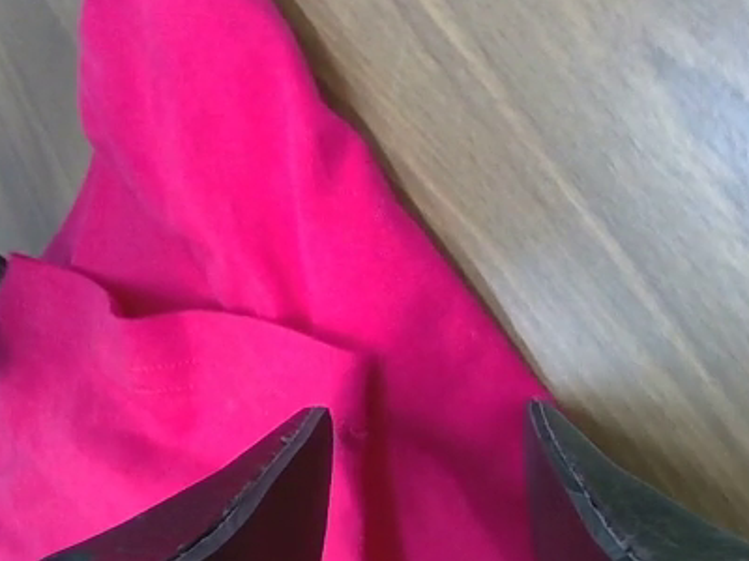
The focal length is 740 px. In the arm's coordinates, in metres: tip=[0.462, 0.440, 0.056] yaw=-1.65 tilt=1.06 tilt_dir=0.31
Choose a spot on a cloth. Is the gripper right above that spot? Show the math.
Cloth: at (236, 275)
Where the gripper would land: (461, 415)
Offset right in the picture: about -0.059 m
Offset up in the picture: about 0.034 m
Picture right, in the arm's axes = (cos(yaw), sin(yaw)) = (cos(-1.65), sin(-1.65)) = (-0.079, -0.997)
Picture up, in the arm's axes = (-sin(yaw), cos(yaw)) = (0.997, -0.079)
Move = offset right * picture right + offset up * picture up = -0.059 * (-0.079, -0.997) + 0.034 * (0.997, -0.079) = (0.039, 0.056) m
Goal = tip + move = (0.462, 0.440) + (0.039, 0.056) = (0.501, 0.496) m
Length of the move = sqrt(0.039^2 + 0.056^2) = 0.068 m
Lined up (within 0.02 m)? 0.068 >= 0.02, so no
